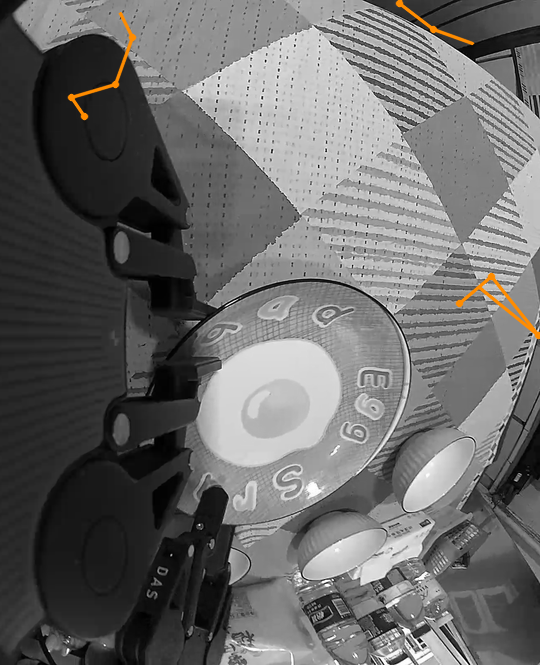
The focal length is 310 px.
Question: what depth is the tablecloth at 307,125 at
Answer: 18.3 cm

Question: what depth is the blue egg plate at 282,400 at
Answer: 22.0 cm

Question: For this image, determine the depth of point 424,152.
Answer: 21.7 cm

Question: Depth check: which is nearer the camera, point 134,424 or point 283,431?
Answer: point 134,424

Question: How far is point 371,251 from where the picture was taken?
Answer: 23.6 cm

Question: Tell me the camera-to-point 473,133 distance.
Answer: 22.4 cm

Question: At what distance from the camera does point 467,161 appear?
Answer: 23.4 cm

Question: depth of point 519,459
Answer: 99.0 cm

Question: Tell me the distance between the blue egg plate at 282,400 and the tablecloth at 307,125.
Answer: 19.9 cm

